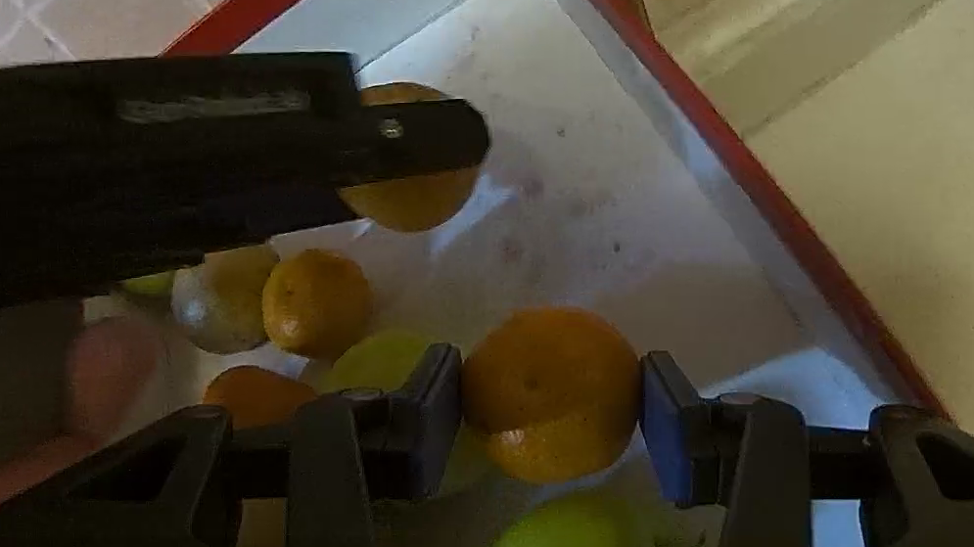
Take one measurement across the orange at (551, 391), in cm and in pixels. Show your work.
Real size: about 3.1 cm
Endpoints: (551, 308), (551, 483)
Size in the image = 483 - 308 = 175 px
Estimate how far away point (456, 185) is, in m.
0.203
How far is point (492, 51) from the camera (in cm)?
29.1
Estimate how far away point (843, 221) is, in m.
0.253
